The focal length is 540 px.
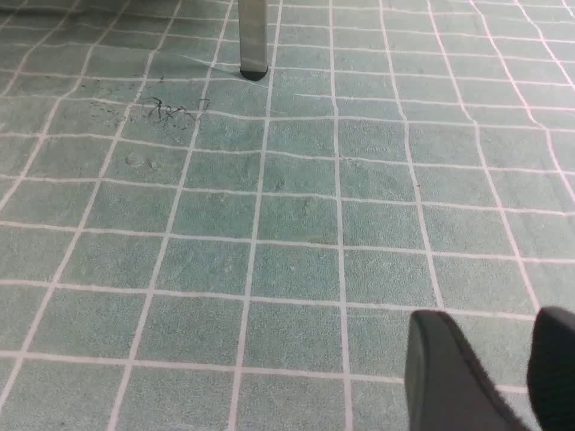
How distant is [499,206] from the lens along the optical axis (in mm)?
327

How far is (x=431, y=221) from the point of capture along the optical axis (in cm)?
31.3

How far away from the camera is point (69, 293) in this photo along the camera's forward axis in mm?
262

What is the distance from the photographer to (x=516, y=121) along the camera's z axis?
39.5cm

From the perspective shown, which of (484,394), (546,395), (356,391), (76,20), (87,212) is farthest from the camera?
(76,20)

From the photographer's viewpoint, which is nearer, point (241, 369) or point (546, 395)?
point (546, 395)

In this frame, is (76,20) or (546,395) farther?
(76,20)

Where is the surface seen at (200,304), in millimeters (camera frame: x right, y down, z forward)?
(-42, 44, 262)

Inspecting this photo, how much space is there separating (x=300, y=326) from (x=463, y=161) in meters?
0.17

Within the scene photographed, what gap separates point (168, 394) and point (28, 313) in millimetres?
81

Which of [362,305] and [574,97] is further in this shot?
[574,97]

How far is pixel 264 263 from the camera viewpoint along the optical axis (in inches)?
11.14

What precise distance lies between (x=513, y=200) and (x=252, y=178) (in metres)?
0.16

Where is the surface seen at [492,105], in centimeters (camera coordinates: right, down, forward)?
(15.2, -8.2, 40.9)

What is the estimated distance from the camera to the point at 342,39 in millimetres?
472

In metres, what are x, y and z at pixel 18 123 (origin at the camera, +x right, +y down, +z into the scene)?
(-0.179, -0.061, 0.359)

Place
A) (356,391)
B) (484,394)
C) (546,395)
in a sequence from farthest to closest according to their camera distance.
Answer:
(356,391) > (546,395) > (484,394)

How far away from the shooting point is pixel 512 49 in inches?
18.75

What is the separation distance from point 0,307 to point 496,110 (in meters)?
0.35

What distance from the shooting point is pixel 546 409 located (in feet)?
0.34

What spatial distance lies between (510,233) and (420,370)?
0.794 feet

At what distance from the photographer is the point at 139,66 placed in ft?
1.38
